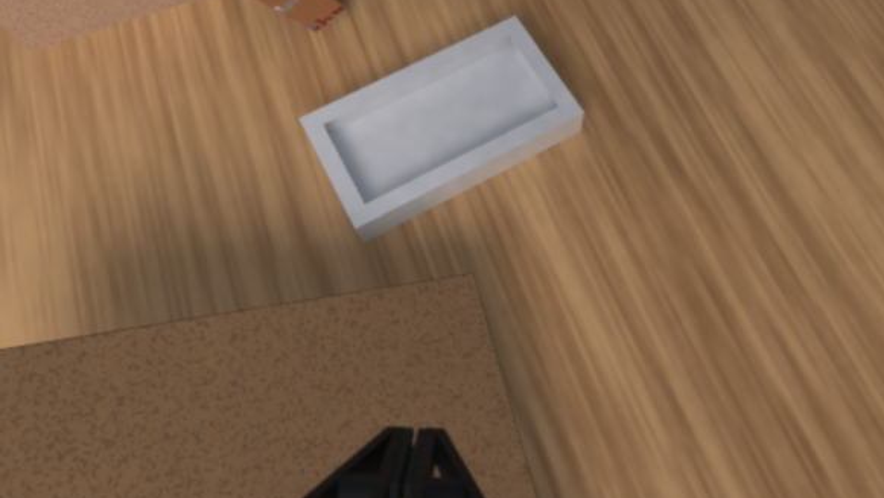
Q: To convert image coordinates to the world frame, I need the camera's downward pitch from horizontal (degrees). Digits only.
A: 70
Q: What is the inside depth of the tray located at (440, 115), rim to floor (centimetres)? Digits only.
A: 0.8
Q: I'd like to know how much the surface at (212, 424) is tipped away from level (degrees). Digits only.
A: 20
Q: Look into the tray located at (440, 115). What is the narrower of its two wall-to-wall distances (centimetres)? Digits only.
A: 4.2
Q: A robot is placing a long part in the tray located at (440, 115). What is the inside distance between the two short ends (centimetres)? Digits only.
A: 8.9
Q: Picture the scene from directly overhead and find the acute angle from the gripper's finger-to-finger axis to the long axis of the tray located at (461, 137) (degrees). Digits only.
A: 31
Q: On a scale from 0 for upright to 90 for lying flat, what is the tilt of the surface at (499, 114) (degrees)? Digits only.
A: 90
